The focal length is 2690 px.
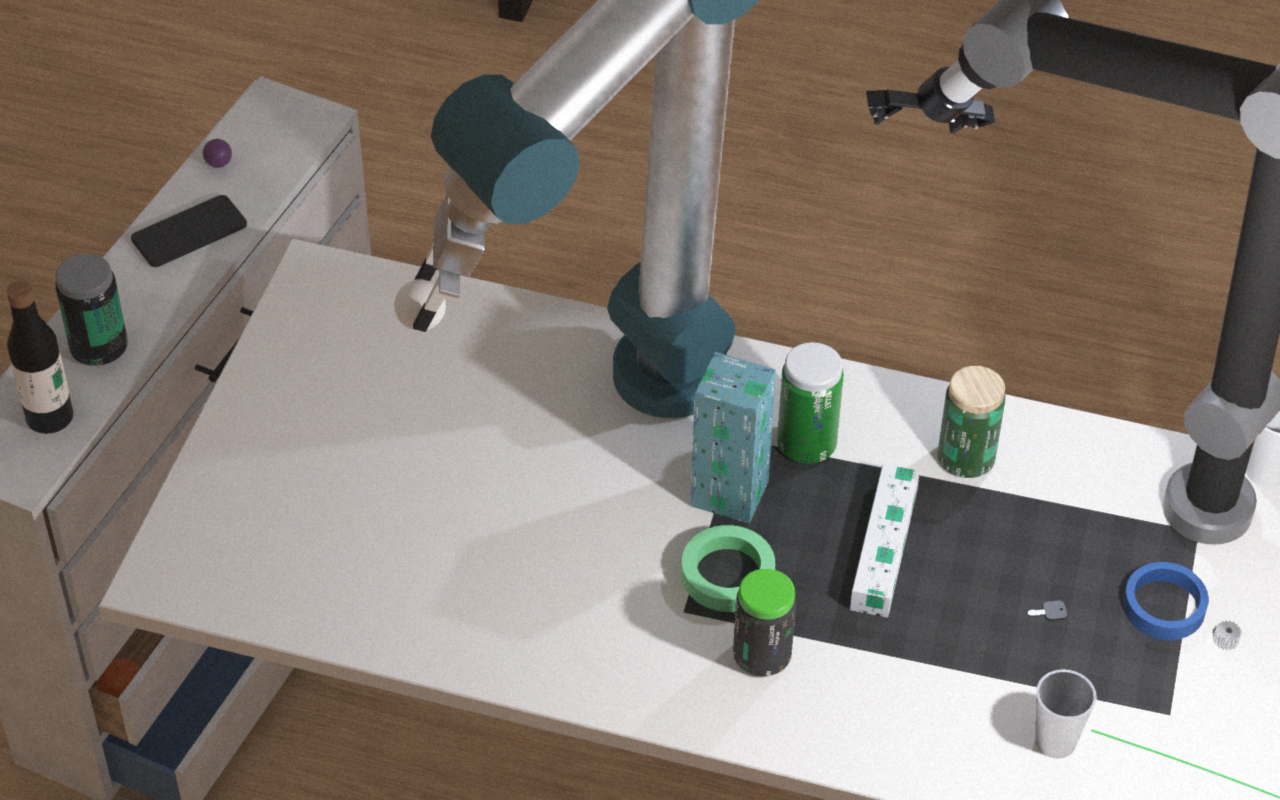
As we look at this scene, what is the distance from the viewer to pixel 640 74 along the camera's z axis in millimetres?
4793

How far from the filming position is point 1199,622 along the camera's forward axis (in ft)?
10.158

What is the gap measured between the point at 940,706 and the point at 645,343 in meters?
0.569

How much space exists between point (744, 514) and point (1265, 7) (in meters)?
2.182

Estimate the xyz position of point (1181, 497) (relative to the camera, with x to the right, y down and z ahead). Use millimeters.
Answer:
(642, 116, 3193)

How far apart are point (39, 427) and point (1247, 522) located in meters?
1.484

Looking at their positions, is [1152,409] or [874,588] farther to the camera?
[1152,409]

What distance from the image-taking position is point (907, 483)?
125.96 inches

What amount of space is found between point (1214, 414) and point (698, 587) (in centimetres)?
61.9

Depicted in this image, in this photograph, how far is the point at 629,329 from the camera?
3262 mm

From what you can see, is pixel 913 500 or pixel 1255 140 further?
pixel 913 500

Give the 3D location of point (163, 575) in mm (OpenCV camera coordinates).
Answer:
(-558, 205, 3149)

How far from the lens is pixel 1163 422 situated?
167.96 inches

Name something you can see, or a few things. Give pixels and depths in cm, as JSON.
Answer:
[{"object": "jar", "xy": [810, 403], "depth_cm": 317.7}, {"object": "cup", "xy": [1062, 711], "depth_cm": 300.0}]

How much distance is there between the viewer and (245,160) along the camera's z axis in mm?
3696

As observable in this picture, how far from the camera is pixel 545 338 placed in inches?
133.86

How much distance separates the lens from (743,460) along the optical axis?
3123 millimetres

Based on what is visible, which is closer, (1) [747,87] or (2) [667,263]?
(2) [667,263]
